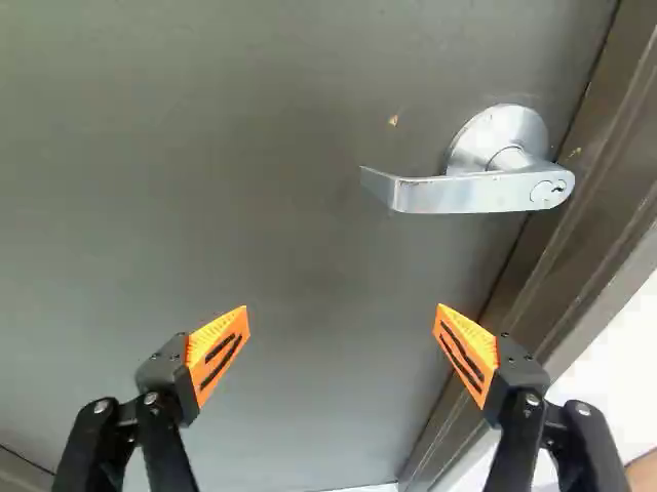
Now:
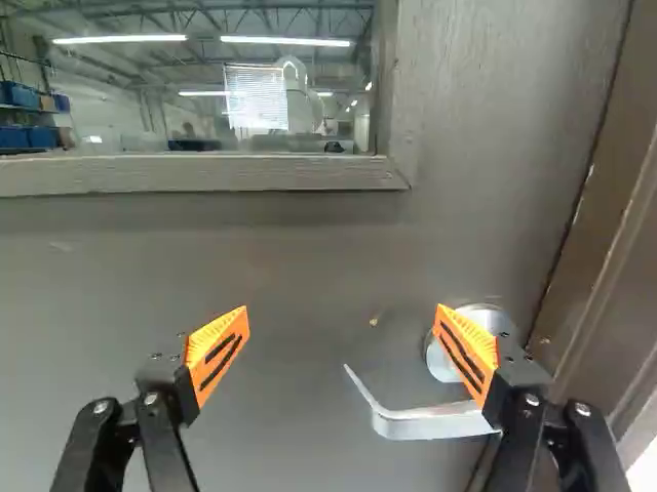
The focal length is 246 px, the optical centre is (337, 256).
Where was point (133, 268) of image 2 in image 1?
[127, 23]
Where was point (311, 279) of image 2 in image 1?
[326, 49]
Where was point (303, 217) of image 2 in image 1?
out of view
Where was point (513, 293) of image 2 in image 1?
[549, 92]
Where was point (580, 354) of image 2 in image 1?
[613, 150]
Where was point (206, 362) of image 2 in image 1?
on the gripper
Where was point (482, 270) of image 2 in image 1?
[520, 53]
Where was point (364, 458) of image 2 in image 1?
[373, 297]
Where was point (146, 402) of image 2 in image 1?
on the gripper
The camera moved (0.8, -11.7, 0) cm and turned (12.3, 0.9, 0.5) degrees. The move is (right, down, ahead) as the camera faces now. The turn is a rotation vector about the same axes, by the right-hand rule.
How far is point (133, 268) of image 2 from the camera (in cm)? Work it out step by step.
Same point in image 1: (127, 23)
Lens distortion: too large to triangulate
Depth: about 16.9 cm
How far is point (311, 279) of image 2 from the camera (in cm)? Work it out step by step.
Same point in image 1: (326, 49)
Lens distortion: small
Corrected for the turn = (326, 49) rotated by (-12.3, -0.9, -0.5) degrees = (323, 126)
Parallax in y = 126 - 279 = -153 px
Pixels from centre = 126 - 256 = -130 px
Depth = (focal length * move down - pixels from centre * move ahead) / parallax = (246 * (-11.7) - (-130) * 0) / (-153) = (-2878.2 - 0) / (-153) = -2878.2 / (-153) = 18.8 cm
